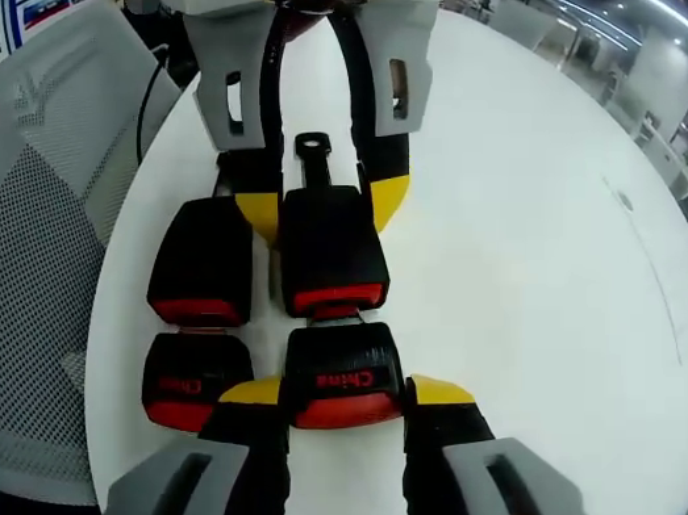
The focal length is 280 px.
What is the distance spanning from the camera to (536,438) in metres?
0.11

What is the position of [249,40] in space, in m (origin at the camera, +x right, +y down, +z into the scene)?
(-0.032, -0.075, 0.070)

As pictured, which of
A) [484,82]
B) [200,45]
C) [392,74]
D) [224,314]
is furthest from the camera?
[484,82]

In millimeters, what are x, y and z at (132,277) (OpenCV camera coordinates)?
(-137, 13, 143)

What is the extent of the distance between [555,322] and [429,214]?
0.12m

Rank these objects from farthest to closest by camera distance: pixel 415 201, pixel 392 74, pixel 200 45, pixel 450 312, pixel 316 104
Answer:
1. pixel 316 104
2. pixel 415 201
3. pixel 450 312
4. pixel 392 74
5. pixel 200 45

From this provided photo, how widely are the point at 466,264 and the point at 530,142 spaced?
0.770 feet

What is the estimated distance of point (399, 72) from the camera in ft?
0.30

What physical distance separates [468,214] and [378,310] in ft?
0.36

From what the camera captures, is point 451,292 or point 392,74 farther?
point 451,292

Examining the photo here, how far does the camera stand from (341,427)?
0.321 ft

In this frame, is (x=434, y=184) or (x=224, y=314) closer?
(x=224, y=314)

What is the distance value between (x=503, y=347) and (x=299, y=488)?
0.14 metres

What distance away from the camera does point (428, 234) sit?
18.2cm

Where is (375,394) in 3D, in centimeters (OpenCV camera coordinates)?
(1.3, 5.4, 10.0)

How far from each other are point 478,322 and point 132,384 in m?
0.20

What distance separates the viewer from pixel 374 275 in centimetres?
12.3

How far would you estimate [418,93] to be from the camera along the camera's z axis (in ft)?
0.32

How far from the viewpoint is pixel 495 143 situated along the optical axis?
25.4 centimetres

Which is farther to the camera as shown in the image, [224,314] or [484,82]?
[484,82]

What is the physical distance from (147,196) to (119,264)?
0.209 ft

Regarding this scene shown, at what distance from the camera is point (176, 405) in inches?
3.48

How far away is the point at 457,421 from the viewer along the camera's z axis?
0.234ft
